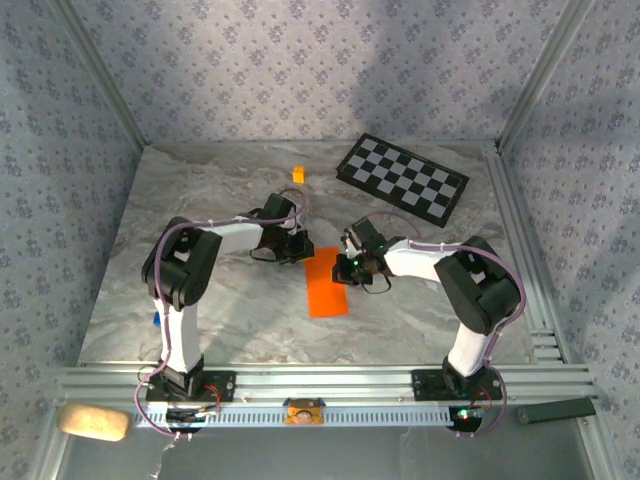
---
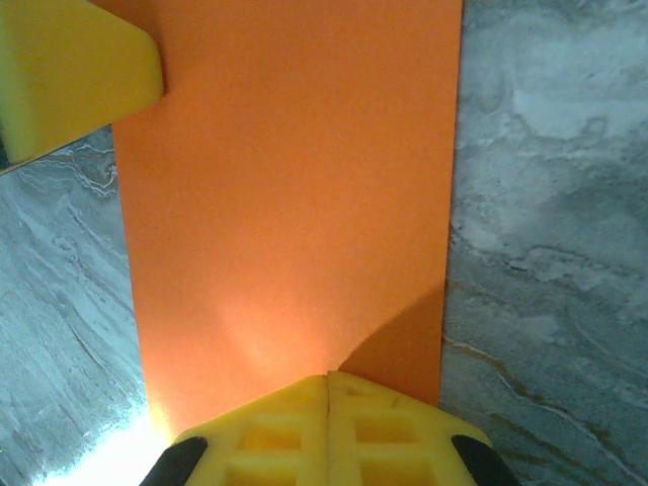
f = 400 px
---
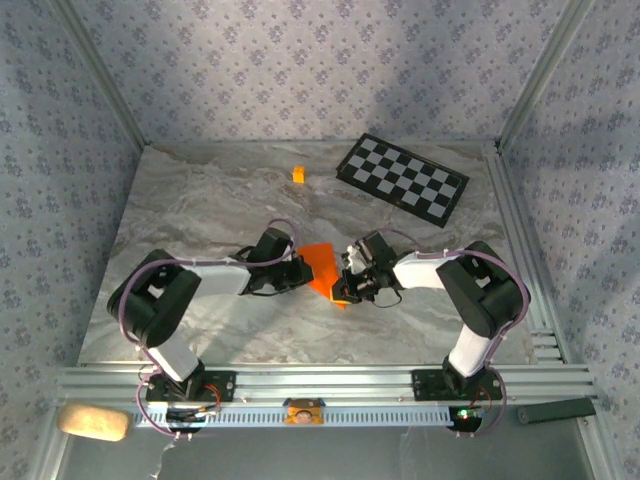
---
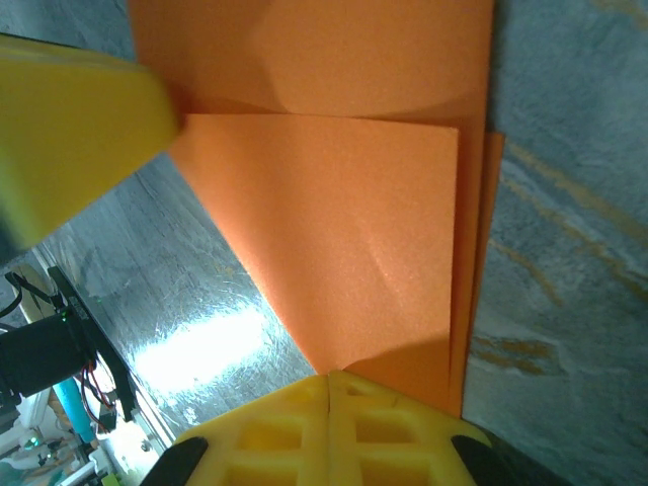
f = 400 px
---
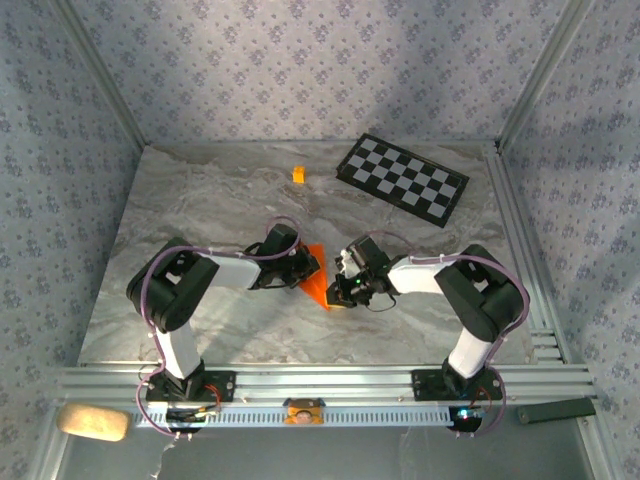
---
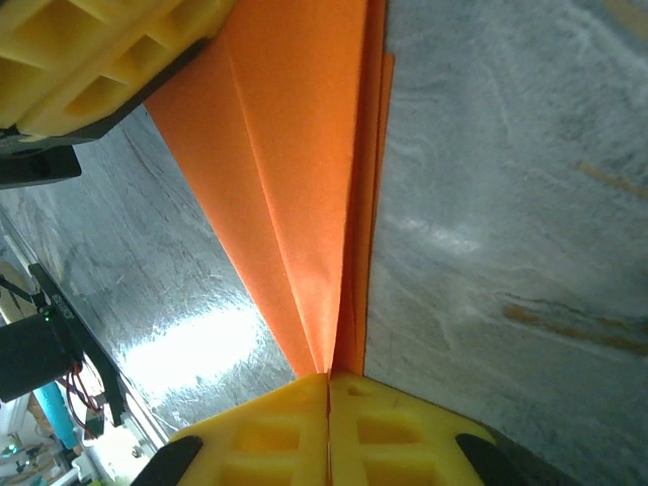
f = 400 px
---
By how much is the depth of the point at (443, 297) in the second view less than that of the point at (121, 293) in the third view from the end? 6.5 in
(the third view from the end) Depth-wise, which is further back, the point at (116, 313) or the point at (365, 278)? the point at (116, 313)
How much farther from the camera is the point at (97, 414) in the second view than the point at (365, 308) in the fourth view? 3.9 in
